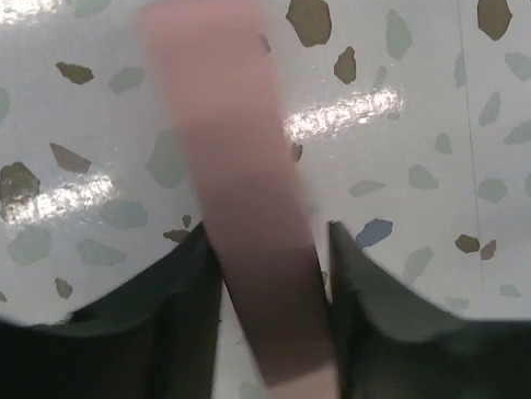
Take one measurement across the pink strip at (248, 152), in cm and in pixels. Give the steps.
Real span ~ 2.6 cm
Opposite edges: (191, 170), (288, 141)
Apparent span = sqrt((288 - 191)**2 + (170 - 141)**2) = 101 px
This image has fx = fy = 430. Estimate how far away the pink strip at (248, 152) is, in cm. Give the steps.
Depth = focal length * real span / apparent span = 430 * 2.6 / 101 = 11.1 cm
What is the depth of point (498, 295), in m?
0.20
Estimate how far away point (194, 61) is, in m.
0.11
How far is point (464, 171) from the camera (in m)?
0.18
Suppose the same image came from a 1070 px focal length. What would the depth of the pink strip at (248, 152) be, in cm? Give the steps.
Depth = focal length * real span / apparent span = 1070 * 2.6 / 101 = 27.5 cm
